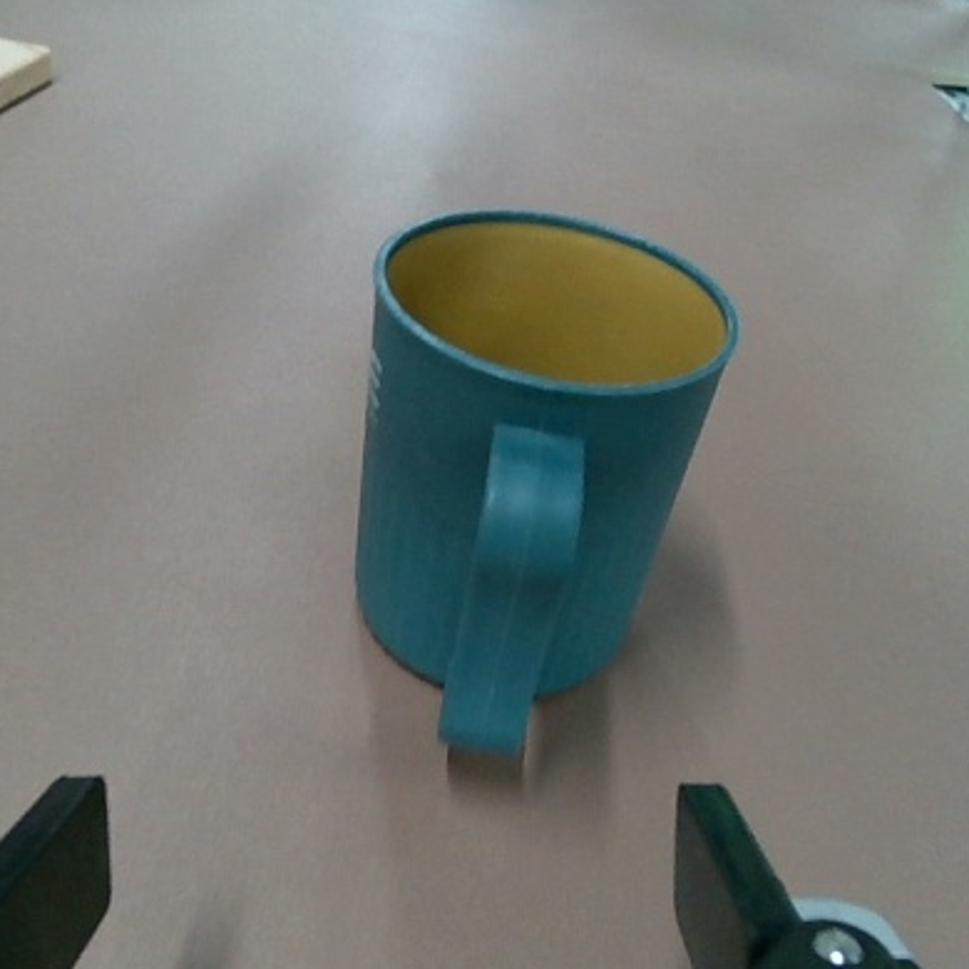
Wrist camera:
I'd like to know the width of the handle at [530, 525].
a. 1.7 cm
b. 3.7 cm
a
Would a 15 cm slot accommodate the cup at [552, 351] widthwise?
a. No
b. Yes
b
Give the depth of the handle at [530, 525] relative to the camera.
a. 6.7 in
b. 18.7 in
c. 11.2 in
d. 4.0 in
a
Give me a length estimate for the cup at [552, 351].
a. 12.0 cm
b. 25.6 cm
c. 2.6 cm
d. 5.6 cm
a
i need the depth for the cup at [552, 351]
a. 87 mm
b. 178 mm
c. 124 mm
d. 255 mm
d
